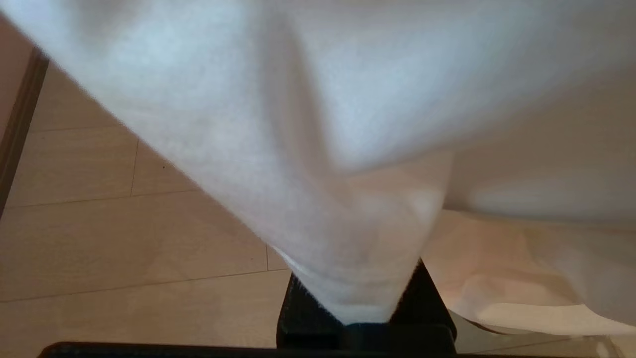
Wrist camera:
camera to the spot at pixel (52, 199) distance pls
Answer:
74 centimetres.
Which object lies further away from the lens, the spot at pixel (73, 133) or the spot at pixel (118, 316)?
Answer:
The spot at pixel (73, 133).
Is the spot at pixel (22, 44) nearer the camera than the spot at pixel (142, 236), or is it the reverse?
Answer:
The spot at pixel (142, 236).
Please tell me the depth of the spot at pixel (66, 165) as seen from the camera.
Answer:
78 centimetres.
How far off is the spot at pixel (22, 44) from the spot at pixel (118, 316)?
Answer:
77 centimetres.
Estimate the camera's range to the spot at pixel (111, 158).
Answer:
79 centimetres.
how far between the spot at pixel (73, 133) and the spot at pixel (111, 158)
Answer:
14 centimetres.
